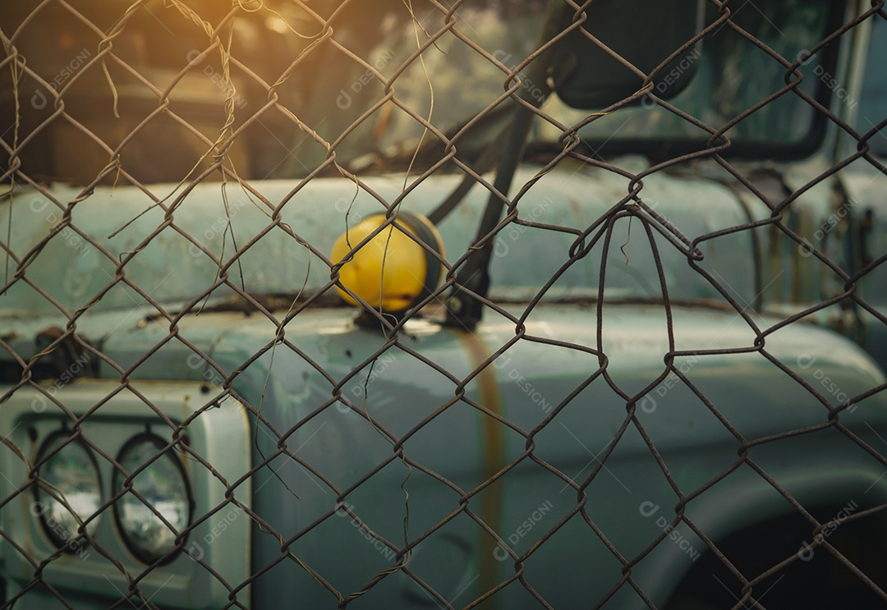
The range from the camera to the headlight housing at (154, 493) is 121.5cm.
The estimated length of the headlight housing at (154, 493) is 15.5cm.
